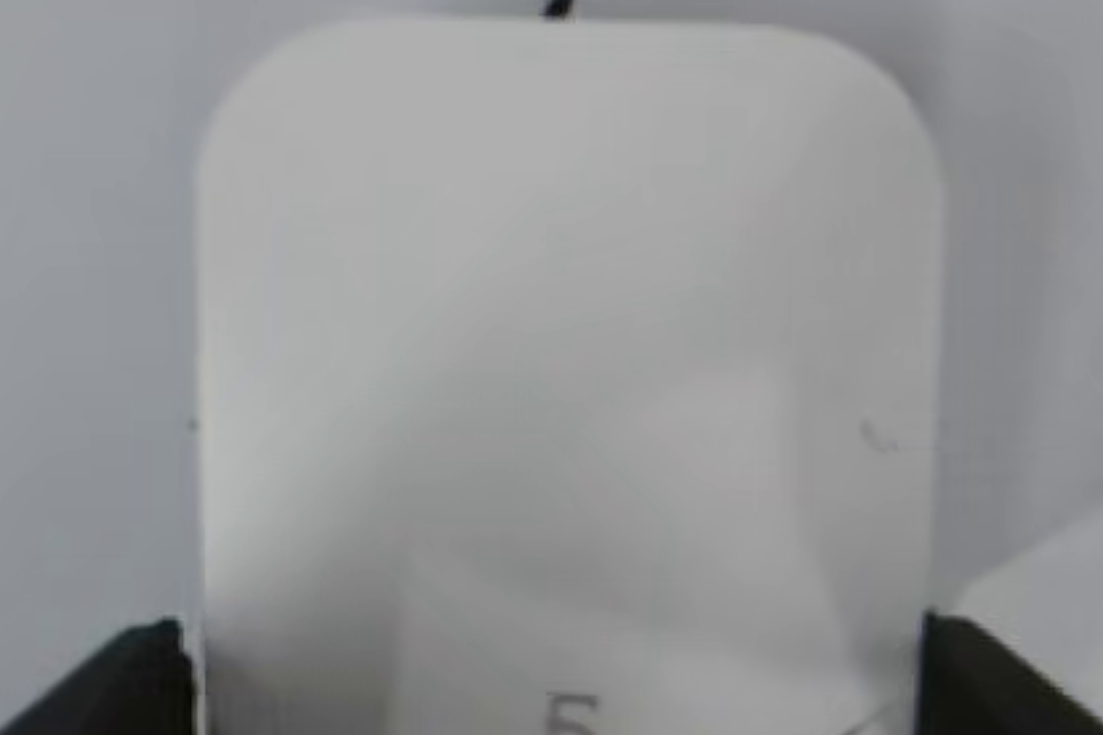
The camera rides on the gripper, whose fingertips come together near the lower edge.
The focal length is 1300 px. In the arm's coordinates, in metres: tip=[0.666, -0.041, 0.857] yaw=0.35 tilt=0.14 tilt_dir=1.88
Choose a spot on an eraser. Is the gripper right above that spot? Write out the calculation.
Eraser: at (560, 536)
Where the gripper would land: (540, 707)
Error right in the image ≈ 0.001 m
Error up in the image ≈ 0.021 m
Image right, in the arm's axes = (cos(yaw), sin(yaw)) = (cos(0.35), sin(0.35)) = (0.939, 0.343)
Image up, in the arm's axes = (-sin(yaw), cos(yaw)) = (-0.343, 0.939)
Move = error right × image right + error up × image up = 0.001 × (0.939, 0.343) + 0.021 × (-0.343, 0.939) = (-0.006, 0.020) m
New position = tip + move = (0.666, -0.041) + (-0.006, 0.020) = (0.660, -0.021) m
Distance to move = √((-0.006)² + 0.020²) = 0.021 m
Lined up (within 0.02 m)? 0.021 ≥ 0.02, so no
